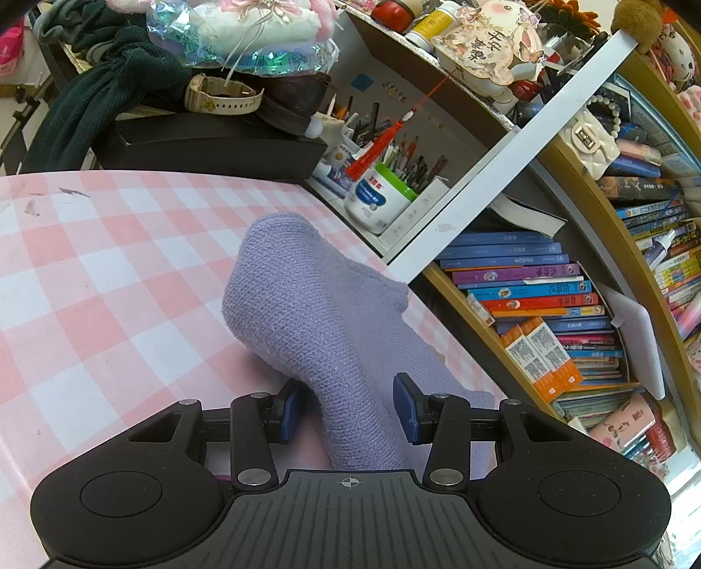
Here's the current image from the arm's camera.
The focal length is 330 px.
### Could you estimate how far the point at (308, 22) is from the camera? (in centimeters) Just the number.
28.6

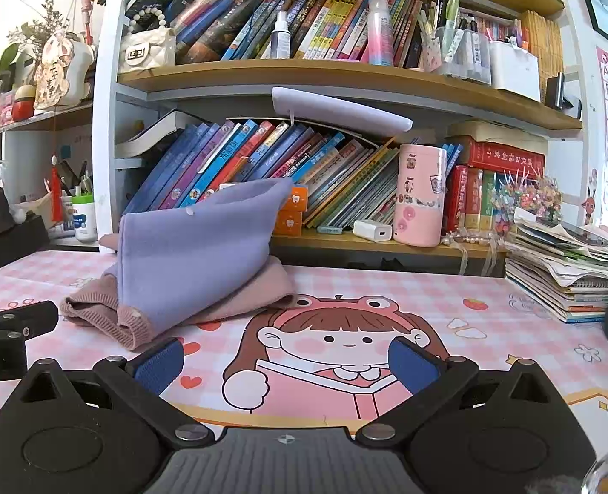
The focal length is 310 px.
### Could you estimate how far the point at (111, 63) is from the camera? (in centimeters) Just the number.
42.0

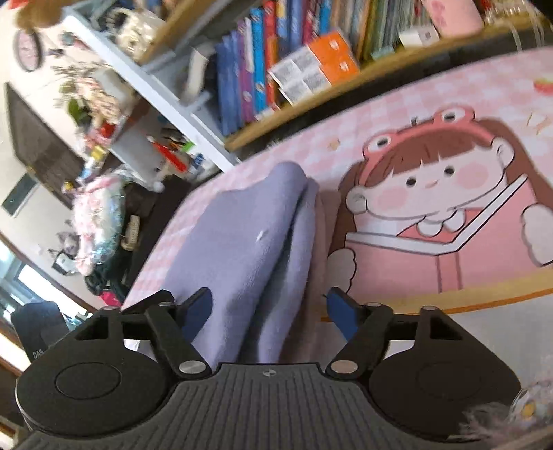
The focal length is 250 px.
### Could you estimate how far the point at (58, 296) is from the camera? (in centimeters) Just the number.
189.0

